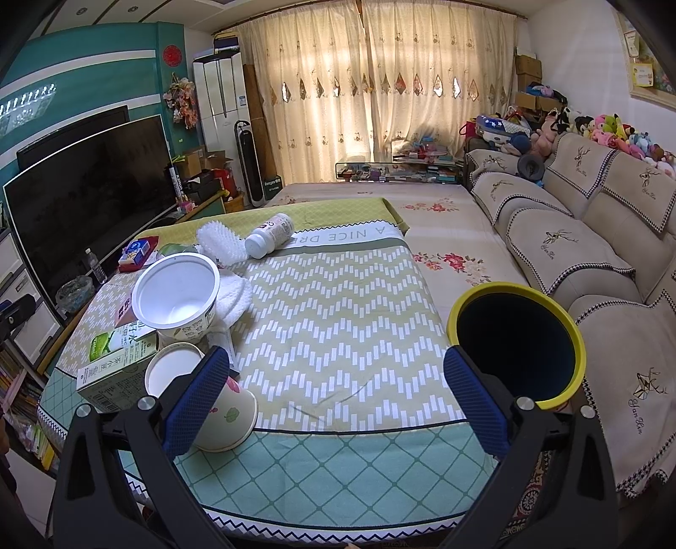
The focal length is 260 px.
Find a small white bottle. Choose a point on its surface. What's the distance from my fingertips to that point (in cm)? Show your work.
Where the fingertips would meet: at (338, 348), depth ≈ 12.9 cm
Small white bottle: at (275, 231), depth ≈ 40.8 cm
Forward = object depth − fingertip depth = 40.8 − 12.9 = 27.9 cm
Right of the fingertips ≈ -9.8 cm
Down from the fingertips ≈ -10.9 cm
Total distance = √(forward² + right² + down²) = √(27.9² + (-9.8)² + (-10.9)²) = 31.5 cm
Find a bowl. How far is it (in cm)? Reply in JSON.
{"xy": [174, 294], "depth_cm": 22.9}
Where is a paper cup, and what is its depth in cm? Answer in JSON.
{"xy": [228, 424], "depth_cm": 16.7}
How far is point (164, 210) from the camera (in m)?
1.777
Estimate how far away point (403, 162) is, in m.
2.423
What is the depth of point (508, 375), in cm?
37.6
